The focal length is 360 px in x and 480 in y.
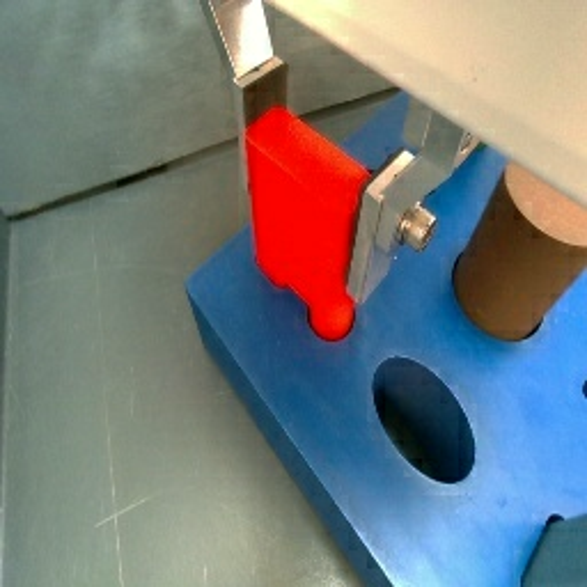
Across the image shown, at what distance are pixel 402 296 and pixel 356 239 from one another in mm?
56

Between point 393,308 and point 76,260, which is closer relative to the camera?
point 393,308

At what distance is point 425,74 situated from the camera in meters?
0.067

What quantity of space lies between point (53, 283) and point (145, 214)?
0.068 metres

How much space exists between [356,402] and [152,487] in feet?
0.355

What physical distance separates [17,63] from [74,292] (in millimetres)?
124

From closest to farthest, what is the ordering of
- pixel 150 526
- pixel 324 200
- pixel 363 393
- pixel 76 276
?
pixel 324 200
pixel 363 393
pixel 150 526
pixel 76 276

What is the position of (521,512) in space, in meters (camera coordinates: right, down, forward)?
(0.084, 0.058, 0.127)

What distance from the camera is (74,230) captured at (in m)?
0.252

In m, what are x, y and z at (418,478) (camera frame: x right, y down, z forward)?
(0.050, 0.052, 0.136)

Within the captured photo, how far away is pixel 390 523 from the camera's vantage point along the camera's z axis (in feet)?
0.416

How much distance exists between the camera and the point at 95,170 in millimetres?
261

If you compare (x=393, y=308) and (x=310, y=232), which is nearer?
(x=310, y=232)

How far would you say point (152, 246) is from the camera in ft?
0.803

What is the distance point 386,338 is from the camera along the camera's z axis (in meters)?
0.158

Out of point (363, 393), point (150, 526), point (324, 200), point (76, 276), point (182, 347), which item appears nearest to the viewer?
point (324, 200)

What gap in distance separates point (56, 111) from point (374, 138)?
0.721ft

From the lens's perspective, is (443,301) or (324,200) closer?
(324,200)

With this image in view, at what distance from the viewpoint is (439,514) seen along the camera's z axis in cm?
12.7

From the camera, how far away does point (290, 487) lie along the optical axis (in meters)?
0.179

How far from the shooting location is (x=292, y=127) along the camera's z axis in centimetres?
13.9

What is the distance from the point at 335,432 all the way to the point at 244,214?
0.150 metres

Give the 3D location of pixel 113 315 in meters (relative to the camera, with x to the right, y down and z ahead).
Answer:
(-0.107, 0.009, 0.222)
